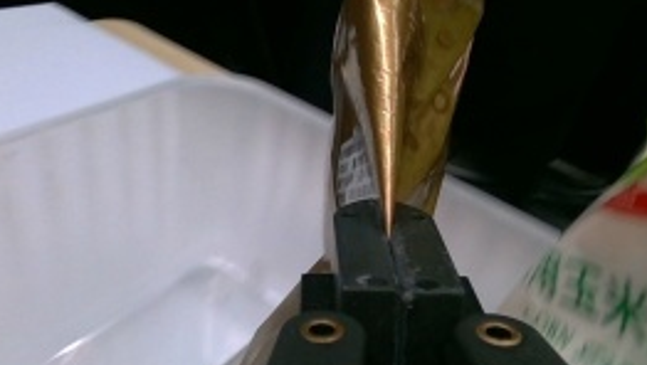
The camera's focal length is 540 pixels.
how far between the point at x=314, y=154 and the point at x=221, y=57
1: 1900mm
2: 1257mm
2: 1257mm
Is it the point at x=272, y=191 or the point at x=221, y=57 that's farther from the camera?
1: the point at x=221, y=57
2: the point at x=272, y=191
1: the point at x=221, y=57
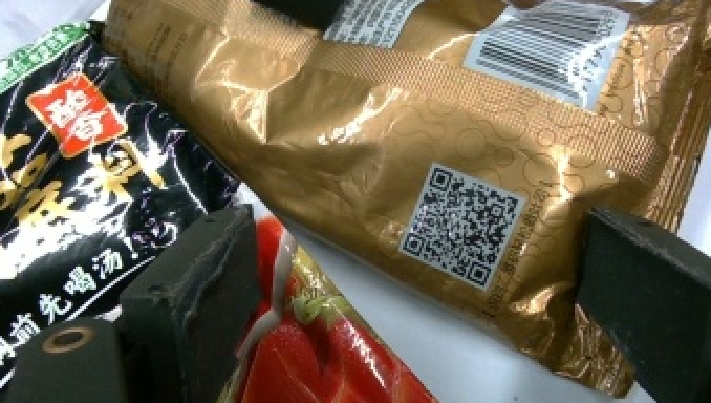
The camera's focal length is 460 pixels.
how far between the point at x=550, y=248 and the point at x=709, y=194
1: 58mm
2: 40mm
1: 58mm
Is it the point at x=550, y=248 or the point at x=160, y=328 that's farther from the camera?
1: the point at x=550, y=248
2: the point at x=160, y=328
1: the point at x=550, y=248
